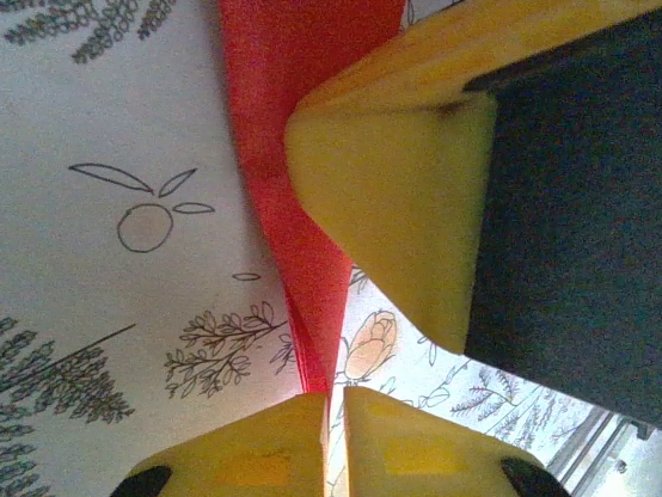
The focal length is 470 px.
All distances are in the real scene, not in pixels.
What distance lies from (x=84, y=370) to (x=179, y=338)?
16 millimetres

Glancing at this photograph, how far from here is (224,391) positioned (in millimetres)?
91

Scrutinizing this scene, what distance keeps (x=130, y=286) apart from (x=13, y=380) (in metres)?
0.02

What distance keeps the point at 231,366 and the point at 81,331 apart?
2.9 cm

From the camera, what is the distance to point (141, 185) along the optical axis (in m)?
0.07

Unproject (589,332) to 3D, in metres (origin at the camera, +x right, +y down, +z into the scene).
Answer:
(0.030, 0.010, 0.055)

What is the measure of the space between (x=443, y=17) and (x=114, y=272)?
7.1 centimetres

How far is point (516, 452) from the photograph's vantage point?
6.7 cm

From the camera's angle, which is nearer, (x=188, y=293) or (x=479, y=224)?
(x=479, y=224)

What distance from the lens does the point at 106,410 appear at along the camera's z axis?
0.251ft

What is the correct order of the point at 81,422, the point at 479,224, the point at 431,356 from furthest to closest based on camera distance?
the point at 431,356 > the point at 81,422 > the point at 479,224

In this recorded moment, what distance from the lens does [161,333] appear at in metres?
0.08

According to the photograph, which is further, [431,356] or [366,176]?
[431,356]

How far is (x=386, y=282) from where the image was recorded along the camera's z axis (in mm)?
68

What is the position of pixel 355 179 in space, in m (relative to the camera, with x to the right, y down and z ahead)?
(0.003, -0.010, 0.064)

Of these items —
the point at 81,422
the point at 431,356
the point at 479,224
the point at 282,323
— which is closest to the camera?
the point at 479,224

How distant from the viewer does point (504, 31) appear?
0.189 ft

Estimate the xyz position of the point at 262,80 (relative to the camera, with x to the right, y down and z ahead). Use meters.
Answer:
(-0.011, -0.027, 0.075)

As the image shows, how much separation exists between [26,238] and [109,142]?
1.7 centimetres

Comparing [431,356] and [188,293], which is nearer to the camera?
[188,293]

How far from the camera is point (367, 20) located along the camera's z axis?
3.31 inches

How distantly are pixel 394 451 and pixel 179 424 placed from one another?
41 millimetres

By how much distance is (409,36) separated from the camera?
0.08 m
